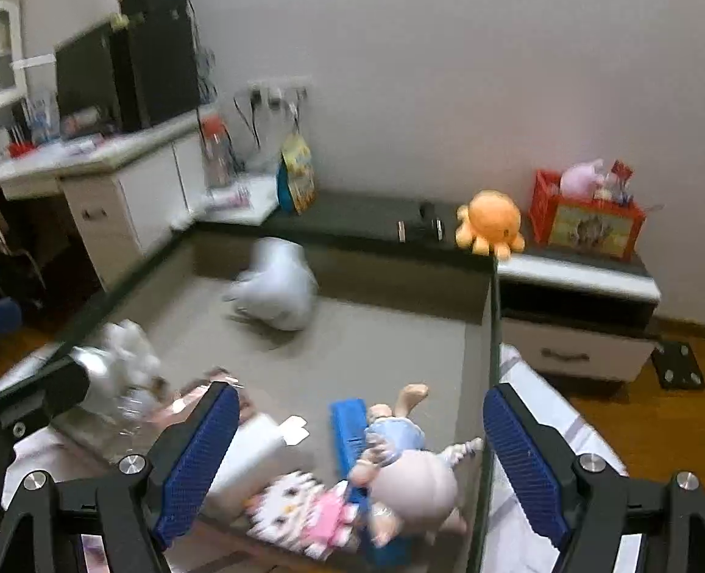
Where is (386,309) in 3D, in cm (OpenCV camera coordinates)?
(2.7, 1.9, 30.6)

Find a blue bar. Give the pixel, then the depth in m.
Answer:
[348,433], 0.200 m

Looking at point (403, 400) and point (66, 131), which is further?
point (66, 131)

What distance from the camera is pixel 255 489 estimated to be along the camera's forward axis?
0.532 feet

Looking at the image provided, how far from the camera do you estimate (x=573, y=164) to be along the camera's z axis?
0.994 metres

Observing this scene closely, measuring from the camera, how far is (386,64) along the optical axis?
987 mm

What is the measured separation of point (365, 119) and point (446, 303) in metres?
0.981

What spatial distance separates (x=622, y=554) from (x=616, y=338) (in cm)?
93.0

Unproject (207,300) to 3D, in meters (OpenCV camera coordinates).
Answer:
(-0.130, 0.012, 0.320)

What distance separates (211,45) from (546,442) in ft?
4.700

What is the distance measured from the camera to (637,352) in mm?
859

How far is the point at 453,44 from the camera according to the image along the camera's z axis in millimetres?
898

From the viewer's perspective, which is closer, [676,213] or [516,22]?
[516,22]

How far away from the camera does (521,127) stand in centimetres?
98.6

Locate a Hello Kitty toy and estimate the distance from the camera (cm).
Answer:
[304,512], 15.0 cm

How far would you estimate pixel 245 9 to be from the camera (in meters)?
0.957

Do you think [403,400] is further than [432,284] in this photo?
No

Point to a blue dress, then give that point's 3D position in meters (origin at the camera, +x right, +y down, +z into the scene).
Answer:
(409, 475), at (0.023, 0.078, 0.141)

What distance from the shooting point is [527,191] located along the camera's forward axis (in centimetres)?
109.5

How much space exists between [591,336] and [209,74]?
149.6cm
